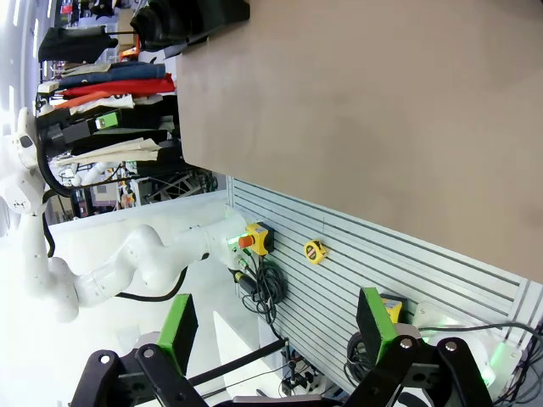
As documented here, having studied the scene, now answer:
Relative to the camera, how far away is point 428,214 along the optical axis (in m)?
0.367

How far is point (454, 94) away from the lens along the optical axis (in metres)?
0.298

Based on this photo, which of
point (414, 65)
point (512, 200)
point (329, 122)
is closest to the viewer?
point (512, 200)

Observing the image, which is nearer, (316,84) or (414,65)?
(414,65)

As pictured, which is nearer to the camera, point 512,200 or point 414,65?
point 512,200

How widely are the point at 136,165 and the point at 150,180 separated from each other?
79.5 cm

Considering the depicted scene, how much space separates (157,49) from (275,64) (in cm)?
45.5

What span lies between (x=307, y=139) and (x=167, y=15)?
17.67 inches

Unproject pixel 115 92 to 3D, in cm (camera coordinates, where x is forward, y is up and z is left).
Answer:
(154.1, 67.2, 90.3)

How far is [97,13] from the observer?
4.064 m

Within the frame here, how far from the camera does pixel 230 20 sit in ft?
1.853

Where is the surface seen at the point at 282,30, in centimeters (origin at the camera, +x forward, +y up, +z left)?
(51.2, 33.6, -2.1)

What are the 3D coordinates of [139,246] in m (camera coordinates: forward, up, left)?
(0.884, -0.115, 0.406)

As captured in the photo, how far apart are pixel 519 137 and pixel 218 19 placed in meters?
0.599

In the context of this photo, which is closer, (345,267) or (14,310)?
(345,267)

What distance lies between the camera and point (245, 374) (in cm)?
113.4

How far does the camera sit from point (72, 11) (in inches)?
147.22

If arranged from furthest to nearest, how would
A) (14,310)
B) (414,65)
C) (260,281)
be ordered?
(14,310)
(260,281)
(414,65)

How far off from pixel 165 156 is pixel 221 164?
1.600m

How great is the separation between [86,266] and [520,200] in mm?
2061

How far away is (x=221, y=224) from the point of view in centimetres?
104.4

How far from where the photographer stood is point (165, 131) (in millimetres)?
1885

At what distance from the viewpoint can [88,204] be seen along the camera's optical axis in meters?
3.632
